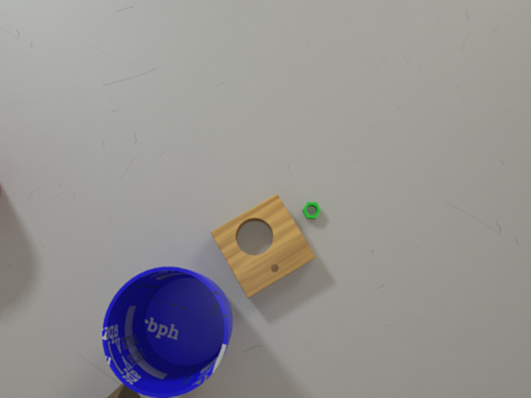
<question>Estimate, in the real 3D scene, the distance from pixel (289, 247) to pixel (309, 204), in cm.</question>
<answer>Around 4.1 cm.</answer>
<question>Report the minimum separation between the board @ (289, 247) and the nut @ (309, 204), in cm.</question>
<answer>Around 1.2 cm.</answer>
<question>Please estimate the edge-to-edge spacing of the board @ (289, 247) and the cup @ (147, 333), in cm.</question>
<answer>Around 1.3 cm.</answer>
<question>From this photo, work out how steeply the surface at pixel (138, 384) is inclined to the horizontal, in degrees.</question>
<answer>Around 88 deg.</answer>
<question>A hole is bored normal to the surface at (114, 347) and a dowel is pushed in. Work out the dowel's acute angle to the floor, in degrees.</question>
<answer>Around 0 deg.</answer>
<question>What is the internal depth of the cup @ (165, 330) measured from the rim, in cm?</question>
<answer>Around 7.2 cm.</answer>
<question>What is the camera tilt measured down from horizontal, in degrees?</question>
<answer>Around 78 deg.</answer>
